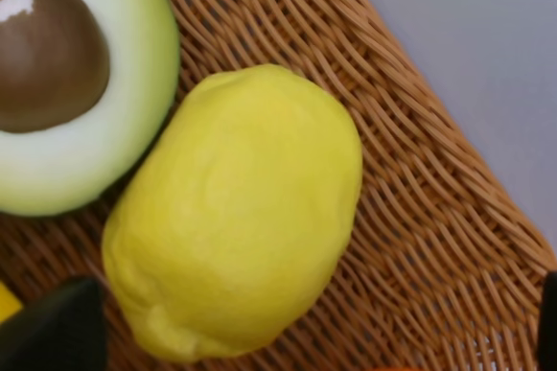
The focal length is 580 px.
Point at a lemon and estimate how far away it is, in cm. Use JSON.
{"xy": [235, 211], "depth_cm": 13.3}
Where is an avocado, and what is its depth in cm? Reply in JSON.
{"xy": [67, 66], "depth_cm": 13.4}
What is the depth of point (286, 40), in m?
0.185
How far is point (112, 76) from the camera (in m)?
0.143
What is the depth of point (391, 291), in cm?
20.8
